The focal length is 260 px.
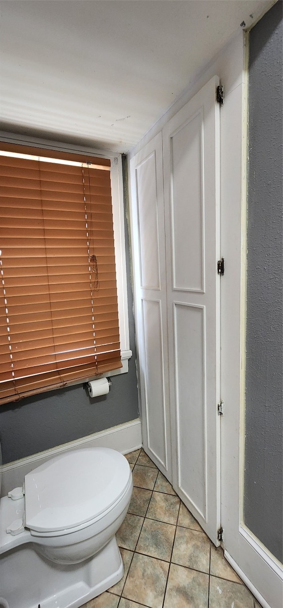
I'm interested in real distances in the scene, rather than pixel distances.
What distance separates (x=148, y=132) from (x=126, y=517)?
2088mm

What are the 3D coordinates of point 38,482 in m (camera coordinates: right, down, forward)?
(-0.44, 0.76, 1.12)

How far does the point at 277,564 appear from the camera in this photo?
3.03ft

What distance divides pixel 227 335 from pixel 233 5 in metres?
1.02

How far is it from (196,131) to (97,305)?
3.50 feet

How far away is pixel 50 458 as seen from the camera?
1633 millimetres

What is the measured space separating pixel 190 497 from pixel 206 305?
104 centimetres

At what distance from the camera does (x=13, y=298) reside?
142 cm

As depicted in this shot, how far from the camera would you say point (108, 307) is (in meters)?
1.72

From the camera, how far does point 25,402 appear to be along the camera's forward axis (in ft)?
4.96

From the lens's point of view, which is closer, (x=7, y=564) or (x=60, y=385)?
(x=7, y=564)

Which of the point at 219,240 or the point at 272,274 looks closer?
the point at 272,274

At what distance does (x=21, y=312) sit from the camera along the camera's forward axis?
144cm

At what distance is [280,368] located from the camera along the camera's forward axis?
839 millimetres

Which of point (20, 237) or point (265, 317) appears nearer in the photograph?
point (265, 317)

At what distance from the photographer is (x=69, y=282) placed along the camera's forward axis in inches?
61.7

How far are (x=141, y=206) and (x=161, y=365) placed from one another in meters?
0.94

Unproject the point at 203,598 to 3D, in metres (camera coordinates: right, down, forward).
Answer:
(0.25, 1.16, 1.04)

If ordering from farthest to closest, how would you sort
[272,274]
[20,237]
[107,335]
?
[107,335], [20,237], [272,274]

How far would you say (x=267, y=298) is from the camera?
0.86 m

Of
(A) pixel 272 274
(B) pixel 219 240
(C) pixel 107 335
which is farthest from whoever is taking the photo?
(C) pixel 107 335

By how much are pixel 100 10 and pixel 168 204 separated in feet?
2.24

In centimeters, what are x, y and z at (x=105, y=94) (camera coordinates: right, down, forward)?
(-15, -89, 112)
